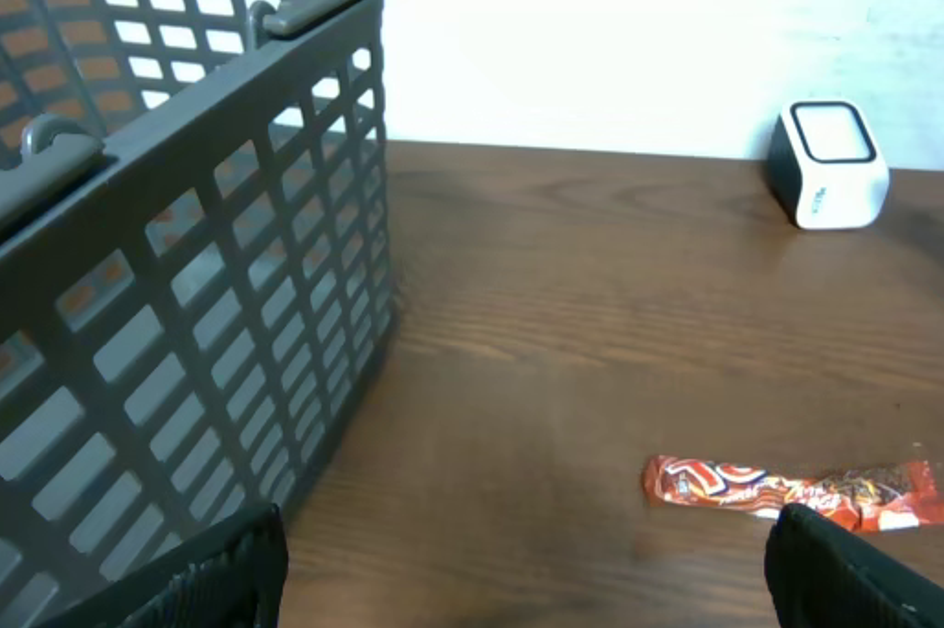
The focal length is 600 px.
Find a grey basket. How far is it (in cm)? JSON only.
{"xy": [160, 269], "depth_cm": 19.7}
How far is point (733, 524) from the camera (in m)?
0.37
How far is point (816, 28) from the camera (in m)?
0.58
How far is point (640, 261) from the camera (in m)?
0.55
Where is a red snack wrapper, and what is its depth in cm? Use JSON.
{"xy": [878, 498], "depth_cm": 38.2}
